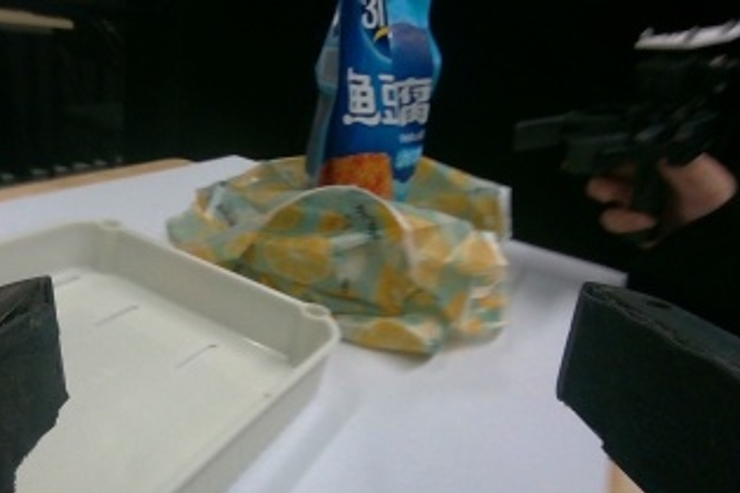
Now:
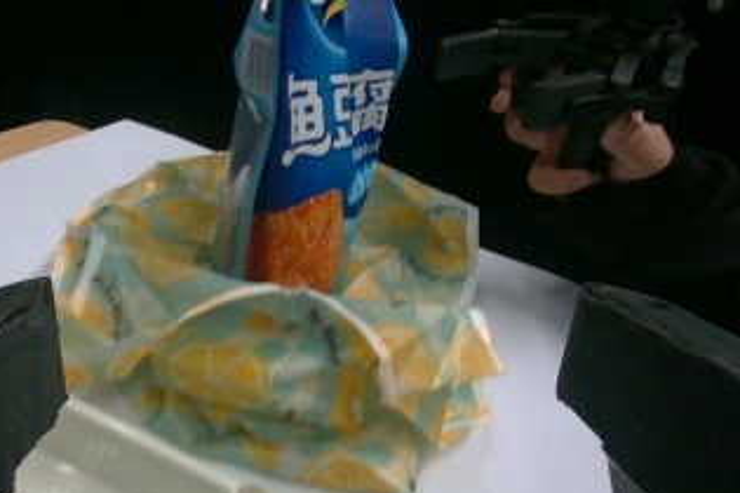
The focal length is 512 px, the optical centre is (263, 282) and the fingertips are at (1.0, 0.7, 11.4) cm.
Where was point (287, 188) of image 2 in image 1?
[348, 142]
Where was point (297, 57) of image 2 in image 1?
[354, 59]
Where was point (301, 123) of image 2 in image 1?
[358, 101]
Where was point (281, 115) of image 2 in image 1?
[341, 90]
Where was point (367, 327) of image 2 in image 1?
[396, 211]
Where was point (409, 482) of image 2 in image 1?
[432, 339]
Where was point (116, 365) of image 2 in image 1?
[230, 245]
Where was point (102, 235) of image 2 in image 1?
[223, 188]
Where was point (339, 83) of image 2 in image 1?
[386, 80]
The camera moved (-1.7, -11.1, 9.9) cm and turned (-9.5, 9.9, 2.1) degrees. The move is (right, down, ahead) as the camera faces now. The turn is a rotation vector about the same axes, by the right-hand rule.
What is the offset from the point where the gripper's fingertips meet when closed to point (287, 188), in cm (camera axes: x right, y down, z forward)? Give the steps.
In image 1: (348, 142)
Lens distortion: small
Without the rotation = (348, 142) rotated by (9.5, -9.9, -2.1) degrees = (254, 46)
Disparity in y = 46 - 188 = -142 px
Pixels from centre = 46 - 282 = -236 px
Depth = (focal length * move down - pixels from centre * move ahead) / disparity = (512 * (-11.1) - (-236) * 9.9) / (-142) = (-5683.2 - (-2336.4)) / (-142) = -3346.8 / (-142) = 23.6 cm
Right of the camera = (x - centre x) * depth / focal length = (287 - 263) * 23.6 / 512 = 1.1 cm
Down from the camera = (y - centre y) * depth / focal length = (188 - 282) * 23.6 / 512 = -4.3 cm
From the fingertips = (right, down, depth) - fingertips = (1.1, -4.3, 23.6) - (1.0, 0.7, 11.4) = (0.1, -5.0, 12.2) cm
Is that point where the fingertips would close? no
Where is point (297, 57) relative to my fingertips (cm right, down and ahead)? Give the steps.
In image 1: (354, 59)
Lens distortion: small
Without the rotation = (354, 59) rotated by (9.5, -9.9, -2.1) degrees = (258, -48)
Disparity in y = -48 - 57 = -105 px
Pixels from centre = -48 - 282 = -330 px
Depth = (focal length * move down - pixels from centre * move ahead) / disparity = (512 * (-11.1) - (-330) * 9.9) / (-105) = (-5683.2 - (-3267)) / (-105) = -2416.2 / (-105) = 23.0 cm
Right of the camera = (x - centre x) * depth / focal length = (297 - 263) * 23.0 / 512 = 1.5 cm
Down from the camera = (y - centre y) * depth / focal length = (57 - 282) * 23.0 / 512 = -10.1 cm
From the fingertips = (right, down, depth) - fingertips = (1.5, -10.1, 23.0) - (1.0, 0.7, 11.4) = (0.5, -10.8, 11.6) cm
Is that point where the fingertips would close? no
